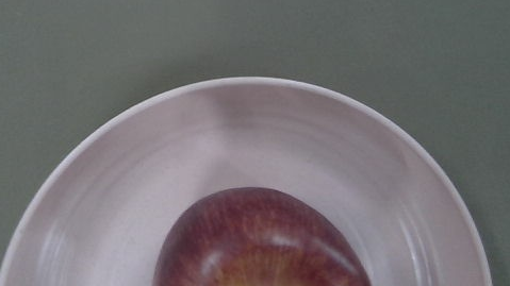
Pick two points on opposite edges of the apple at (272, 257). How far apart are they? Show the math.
Real size ≈ 6.7 cm
Opposite edges: (159, 257), (357, 257)
Size in pixels = 357 − 159 = 198 px
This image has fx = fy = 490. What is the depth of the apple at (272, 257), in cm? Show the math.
Distance from the camera = focal length × real size / size in pixels = 490 × 6.7 / 198 = 16.6 cm
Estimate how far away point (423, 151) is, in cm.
20.4
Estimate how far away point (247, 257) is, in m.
0.155
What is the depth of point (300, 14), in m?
0.230
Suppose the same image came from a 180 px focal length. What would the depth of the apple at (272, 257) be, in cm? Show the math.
Distance from the camera = focal length × real size / size in pixels = 180 × 6.7 / 198 = 6.1 cm
